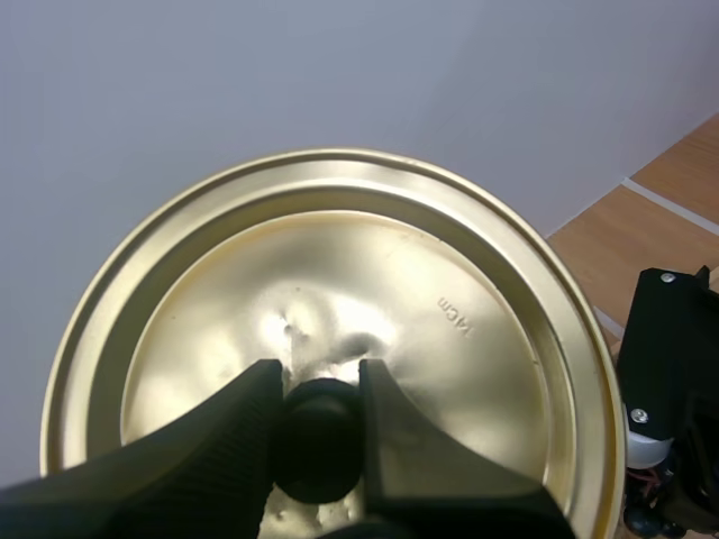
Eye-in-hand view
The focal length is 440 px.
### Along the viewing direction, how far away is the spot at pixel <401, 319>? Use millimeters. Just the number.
140

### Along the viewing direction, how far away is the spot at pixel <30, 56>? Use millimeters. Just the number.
194

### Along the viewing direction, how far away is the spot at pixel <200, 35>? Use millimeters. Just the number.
223

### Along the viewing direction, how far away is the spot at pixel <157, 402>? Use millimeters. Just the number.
141

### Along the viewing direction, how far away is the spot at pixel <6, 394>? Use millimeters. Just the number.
289

